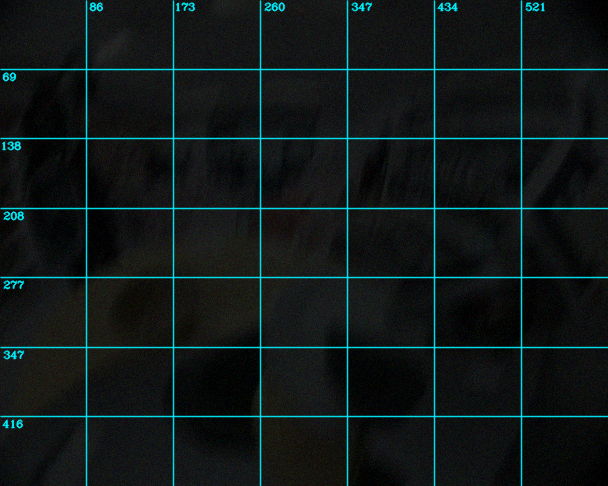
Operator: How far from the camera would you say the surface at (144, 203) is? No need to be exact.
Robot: About 84 cm.
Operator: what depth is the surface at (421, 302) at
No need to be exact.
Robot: About 10 cm.
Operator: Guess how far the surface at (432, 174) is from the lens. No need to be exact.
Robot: About 127 cm.
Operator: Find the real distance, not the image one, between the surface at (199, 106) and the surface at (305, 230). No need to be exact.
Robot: About 594 cm.
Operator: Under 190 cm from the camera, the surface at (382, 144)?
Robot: No.
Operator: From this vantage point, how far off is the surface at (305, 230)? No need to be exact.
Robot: About 28 cm.
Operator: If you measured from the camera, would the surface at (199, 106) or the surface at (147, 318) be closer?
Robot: The surface at (147, 318).
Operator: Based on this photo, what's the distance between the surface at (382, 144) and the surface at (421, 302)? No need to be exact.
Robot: About 568 cm.
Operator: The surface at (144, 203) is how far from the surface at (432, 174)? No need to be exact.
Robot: About 231 cm.
